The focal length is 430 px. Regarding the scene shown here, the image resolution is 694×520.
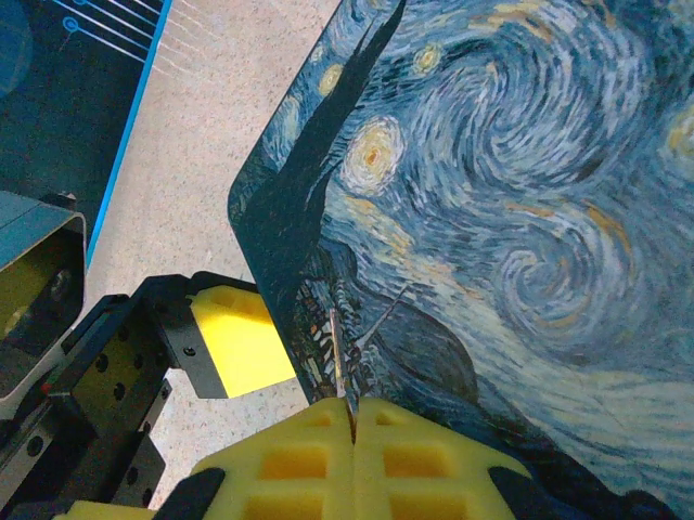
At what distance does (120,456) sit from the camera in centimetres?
16.2

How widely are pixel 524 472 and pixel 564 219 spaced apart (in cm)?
4.5

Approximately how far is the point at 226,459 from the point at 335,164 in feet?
0.29

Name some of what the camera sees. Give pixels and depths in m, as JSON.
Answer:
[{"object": "painted lid", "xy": [522, 196], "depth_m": 0.086}, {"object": "key", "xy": [338, 358], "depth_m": 0.113}]

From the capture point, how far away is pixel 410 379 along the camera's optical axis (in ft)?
0.31

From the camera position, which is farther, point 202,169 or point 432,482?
point 202,169

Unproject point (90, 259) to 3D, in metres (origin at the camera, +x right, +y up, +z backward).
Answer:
(-0.382, 0.007, -0.623)

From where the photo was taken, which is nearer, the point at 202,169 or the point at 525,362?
the point at 525,362

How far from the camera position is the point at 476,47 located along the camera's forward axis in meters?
0.10

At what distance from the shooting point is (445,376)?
9.0 cm

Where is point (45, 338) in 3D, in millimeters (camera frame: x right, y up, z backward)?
(-95, -23, -131)

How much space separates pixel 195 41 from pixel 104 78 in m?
0.23

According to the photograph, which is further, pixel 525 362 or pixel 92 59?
pixel 92 59

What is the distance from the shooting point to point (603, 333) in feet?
0.23

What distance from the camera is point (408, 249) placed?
10.4 centimetres

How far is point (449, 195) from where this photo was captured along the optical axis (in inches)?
3.86

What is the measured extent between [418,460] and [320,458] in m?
0.02

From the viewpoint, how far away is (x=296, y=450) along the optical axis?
0.07 meters
